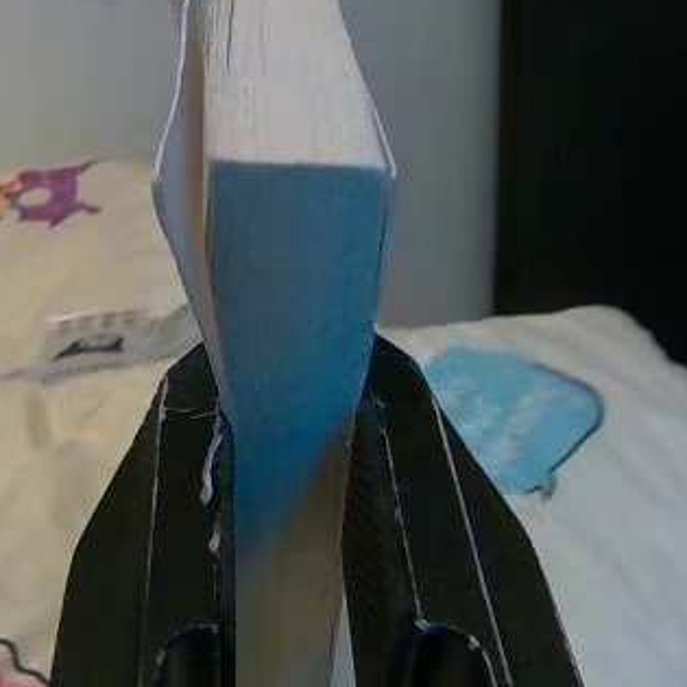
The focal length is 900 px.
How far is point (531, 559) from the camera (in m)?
0.071
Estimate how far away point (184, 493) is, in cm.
7.7
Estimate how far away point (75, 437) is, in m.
0.381
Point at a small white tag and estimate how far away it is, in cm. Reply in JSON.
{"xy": [88, 341], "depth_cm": 48.7}
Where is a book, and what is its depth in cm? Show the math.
Pixel: (273, 162)
Edge pixels: (184, 282), (380, 265)
Size in pixels = √((380 − 184)² + (282 − 265)²) = 197 px
Physical size ≈ 1.8 cm
Depth = focal length × physical size / size in pixels = 900 × 1.8 / 197 = 8.2 cm
